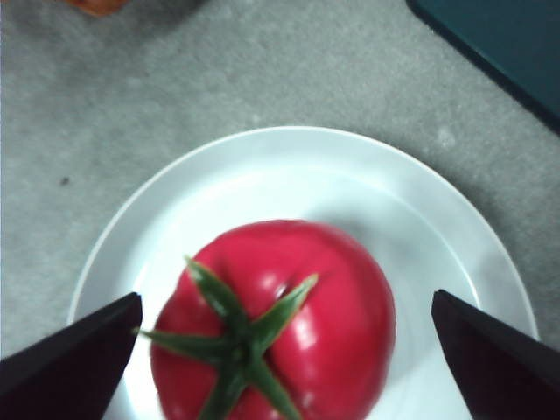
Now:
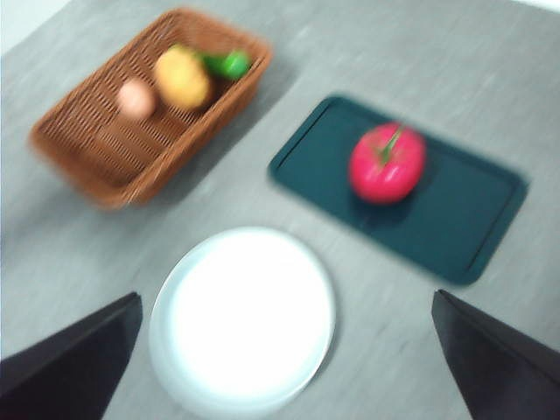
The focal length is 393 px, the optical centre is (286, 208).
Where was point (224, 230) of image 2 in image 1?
[272, 108]
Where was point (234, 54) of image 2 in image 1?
out of view
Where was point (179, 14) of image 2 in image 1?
out of view
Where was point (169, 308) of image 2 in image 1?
[122, 275]
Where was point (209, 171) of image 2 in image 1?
out of view
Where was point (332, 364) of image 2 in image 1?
out of view
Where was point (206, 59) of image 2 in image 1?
out of view
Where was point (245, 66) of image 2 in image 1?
out of view
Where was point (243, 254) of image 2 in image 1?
[312, 177]
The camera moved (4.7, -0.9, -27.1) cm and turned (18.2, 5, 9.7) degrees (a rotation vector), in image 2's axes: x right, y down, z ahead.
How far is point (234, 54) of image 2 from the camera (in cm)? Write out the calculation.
Match in image 1: out of view, so can't triangulate
Depth by eye ≈ 48.6 cm
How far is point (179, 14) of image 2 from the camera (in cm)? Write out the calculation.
Match in image 1: out of view, so can't triangulate
Depth by eye ≈ 55.2 cm
